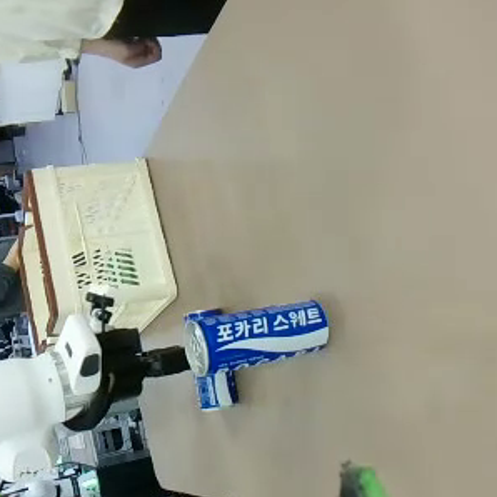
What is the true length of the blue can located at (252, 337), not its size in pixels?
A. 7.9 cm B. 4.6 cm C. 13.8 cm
C.
